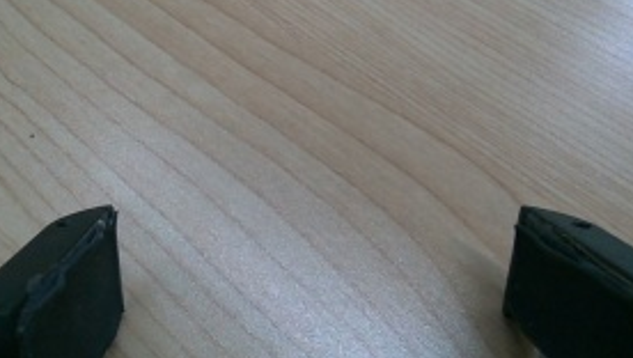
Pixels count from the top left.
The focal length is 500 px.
the spot at (517, 157) depth estimate - 13 centimetres
camera-nearest of the spot at (219, 235) and the spot at (400, 37) - the spot at (219, 235)
the spot at (430, 102) observed depth - 13 centimetres
est. distance the spot at (219, 235) to the spot at (400, 37) - 8 centimetres
the spot at (457, 143) depth estimate - 13 centimetres
distance camera to the spot at (58, 1) - 15 centimetres
depth reading for the spot at (439, 205) - 12 centimetres
